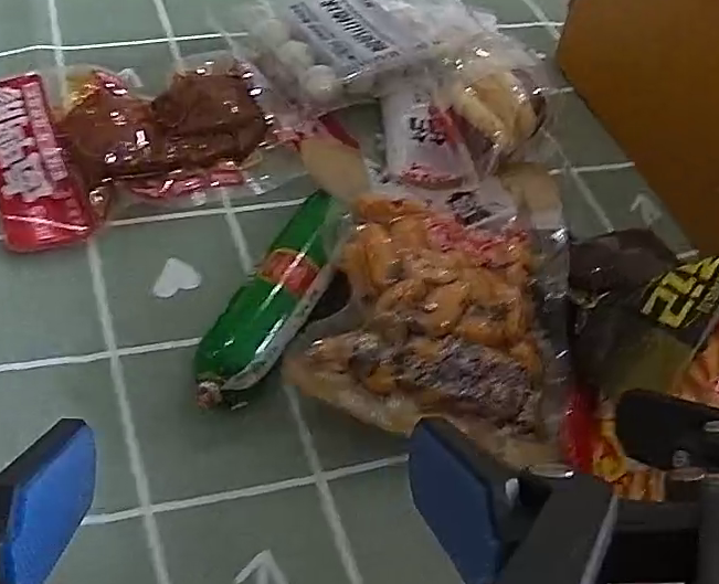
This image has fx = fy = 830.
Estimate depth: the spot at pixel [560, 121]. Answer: 344 millimetres
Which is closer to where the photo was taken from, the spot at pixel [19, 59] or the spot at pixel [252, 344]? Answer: The spot at pixel [252, 344]
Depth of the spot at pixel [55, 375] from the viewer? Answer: 219 millimetres
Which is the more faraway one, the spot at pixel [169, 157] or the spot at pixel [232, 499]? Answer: The spot at pixel [169, 157]
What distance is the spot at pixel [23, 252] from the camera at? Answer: 239 millimetres
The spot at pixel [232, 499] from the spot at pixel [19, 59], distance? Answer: 197 millimetres
